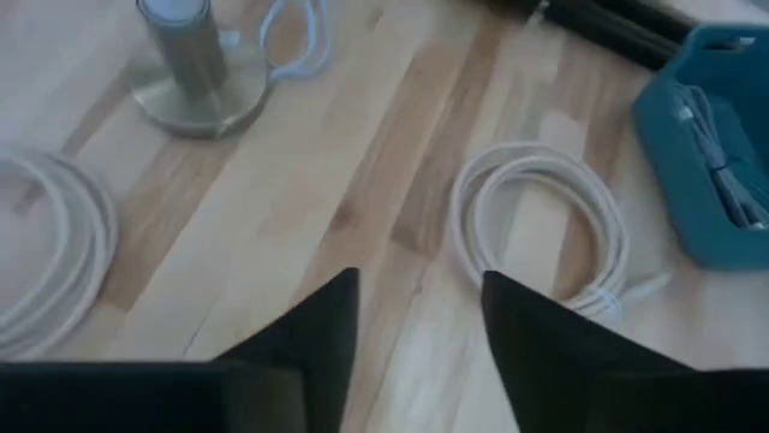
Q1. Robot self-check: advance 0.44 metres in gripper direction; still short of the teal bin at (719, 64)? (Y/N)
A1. N.

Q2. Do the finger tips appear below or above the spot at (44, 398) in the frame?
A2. The finger tips appear above the spot at (44, 398) in the frame.

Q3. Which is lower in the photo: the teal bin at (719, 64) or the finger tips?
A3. In the photo, the finger tips appear lower than the teal bin at (719, 64).

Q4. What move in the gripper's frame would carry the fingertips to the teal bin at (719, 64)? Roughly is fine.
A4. You'd move 29 centimetres right, 6 centimetres up and 28 centimetres forward.

